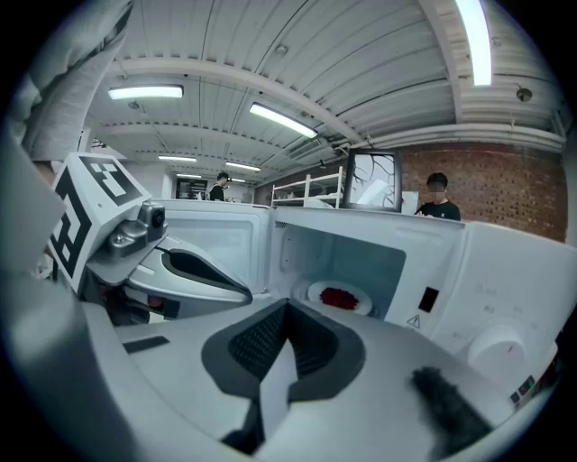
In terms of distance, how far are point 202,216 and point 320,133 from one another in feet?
10.104

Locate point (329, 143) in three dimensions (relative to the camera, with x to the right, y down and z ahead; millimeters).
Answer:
(845, -1832, 2504)

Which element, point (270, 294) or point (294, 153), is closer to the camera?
point (270, 294)

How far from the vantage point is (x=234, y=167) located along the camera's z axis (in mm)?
3989

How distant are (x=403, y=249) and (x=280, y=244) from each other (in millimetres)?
283

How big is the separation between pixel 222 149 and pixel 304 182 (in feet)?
8.372

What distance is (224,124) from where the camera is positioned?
2.267 meters

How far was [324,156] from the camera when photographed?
2.938 meters

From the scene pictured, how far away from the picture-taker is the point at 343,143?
2338 millimetres

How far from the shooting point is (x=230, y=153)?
359.5cm

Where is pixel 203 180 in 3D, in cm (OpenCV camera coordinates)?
(-311.2, -185.6, 427.8)

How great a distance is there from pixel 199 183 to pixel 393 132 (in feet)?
18.735

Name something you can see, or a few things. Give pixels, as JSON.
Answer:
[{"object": "plate", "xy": [362, 303]}]

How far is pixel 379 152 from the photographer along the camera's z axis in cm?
23.2

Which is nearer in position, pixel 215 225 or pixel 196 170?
pixel 215 225

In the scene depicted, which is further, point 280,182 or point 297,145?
point 280,182

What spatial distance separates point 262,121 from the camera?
86.38 inches

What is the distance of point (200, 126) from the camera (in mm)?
2233
